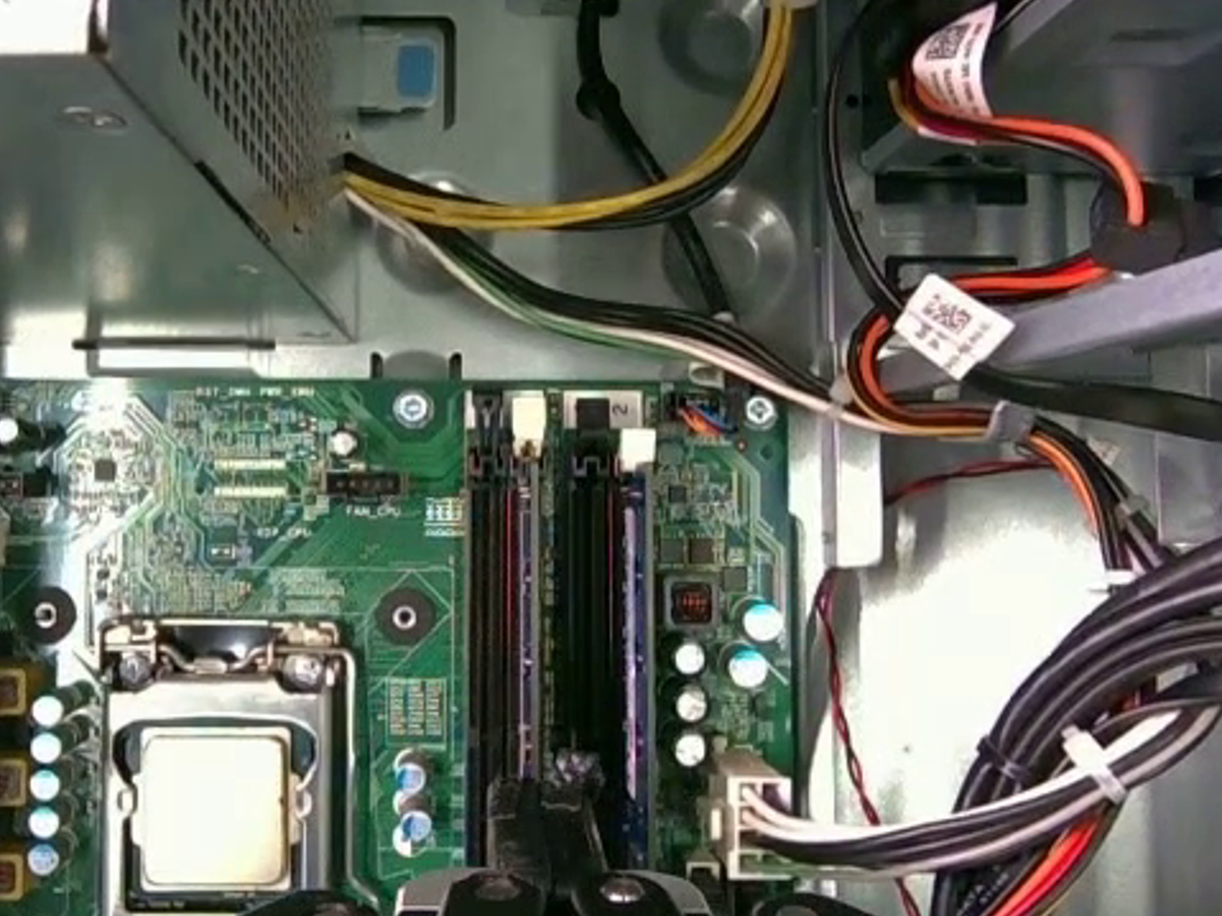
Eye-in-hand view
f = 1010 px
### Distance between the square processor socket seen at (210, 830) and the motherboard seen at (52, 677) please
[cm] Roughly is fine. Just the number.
5

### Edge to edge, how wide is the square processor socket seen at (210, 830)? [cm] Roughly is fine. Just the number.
3

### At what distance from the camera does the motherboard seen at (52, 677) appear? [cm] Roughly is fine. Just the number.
21

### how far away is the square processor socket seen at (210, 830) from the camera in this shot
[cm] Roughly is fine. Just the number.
20

